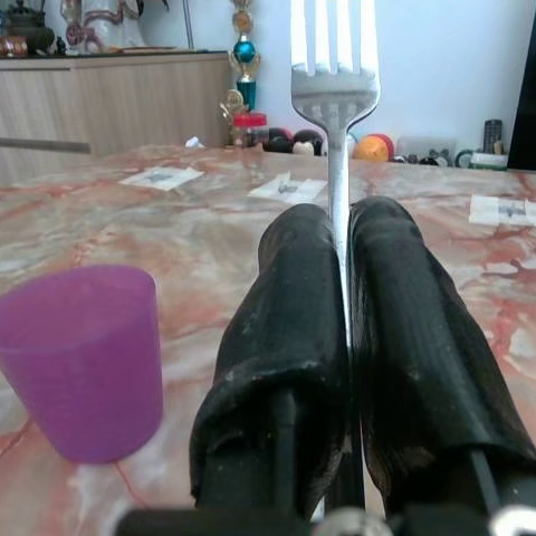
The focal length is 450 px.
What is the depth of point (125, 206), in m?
0.589
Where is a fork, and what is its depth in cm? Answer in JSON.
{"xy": [338, 97], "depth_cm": 11.7}
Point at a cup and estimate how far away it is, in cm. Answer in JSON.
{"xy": [60, 369], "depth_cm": 18.7}
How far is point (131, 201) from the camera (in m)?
0.607
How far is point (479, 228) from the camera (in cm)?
50.9
